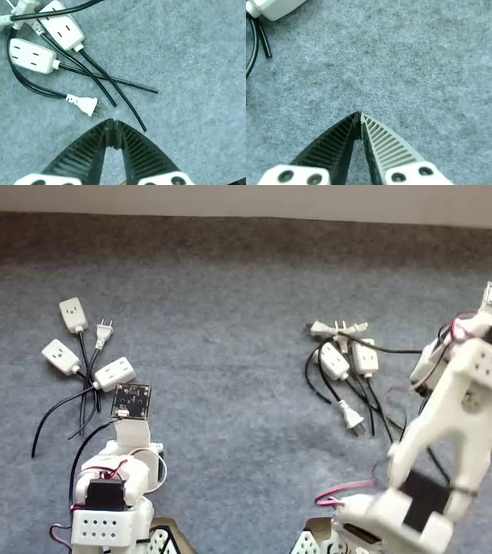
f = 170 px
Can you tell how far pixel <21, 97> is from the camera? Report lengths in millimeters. 235 mm.
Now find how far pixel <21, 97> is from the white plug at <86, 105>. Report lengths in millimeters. 92 mm.
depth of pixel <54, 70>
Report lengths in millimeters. 225 mm.
